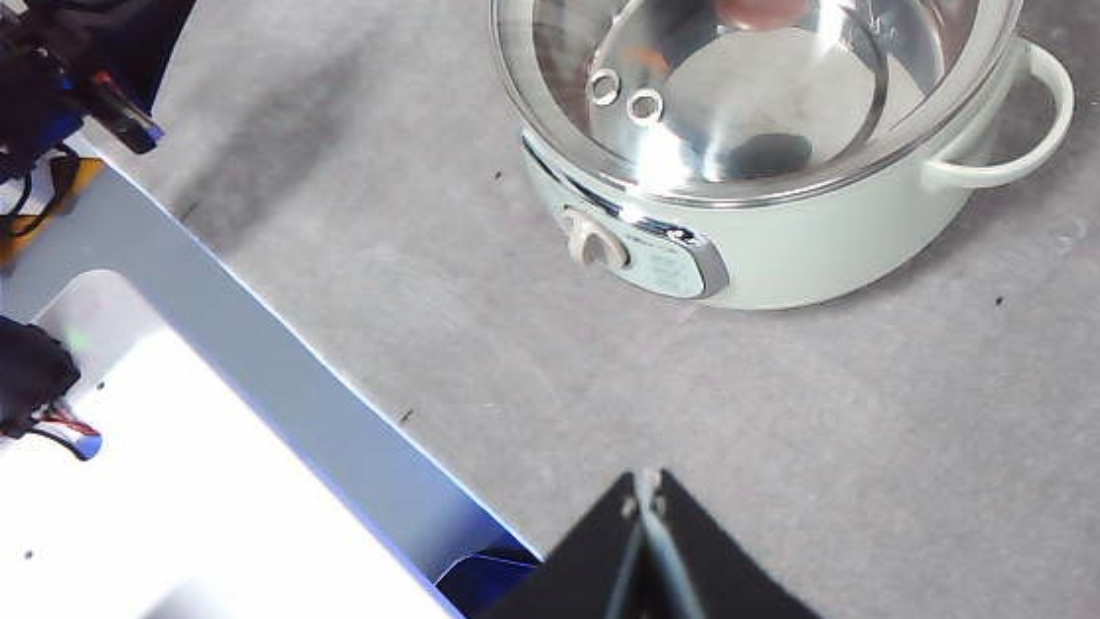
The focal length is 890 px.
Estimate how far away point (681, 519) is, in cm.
11.2
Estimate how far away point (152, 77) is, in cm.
50.0
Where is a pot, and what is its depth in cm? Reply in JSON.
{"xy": [759, 50], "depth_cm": 49.9}
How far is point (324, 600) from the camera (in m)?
0.465
